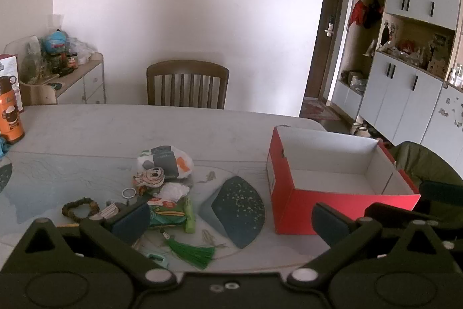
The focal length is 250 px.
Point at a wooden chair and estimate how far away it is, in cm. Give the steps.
Location: (188, 83)
Endpoints: (146, 81), (227, 85)
Span in pixels = sqrt((227 - 146)^2 + (85 - 81)^2) = 81 px
Physical span ≈ 43.5 cm
Depth = focal length * physical span / span in pixels = 250 * 43.5 / 81 = 134.3 cm
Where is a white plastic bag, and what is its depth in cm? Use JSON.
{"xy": [163, 164], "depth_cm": 46.0}
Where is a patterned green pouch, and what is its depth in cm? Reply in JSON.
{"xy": [168, 215], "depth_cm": 37.0}
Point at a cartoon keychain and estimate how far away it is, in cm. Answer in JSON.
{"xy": [150, 179], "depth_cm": 41.3}
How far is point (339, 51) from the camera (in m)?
2.821
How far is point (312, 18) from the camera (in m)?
1.302
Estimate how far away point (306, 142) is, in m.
0.541
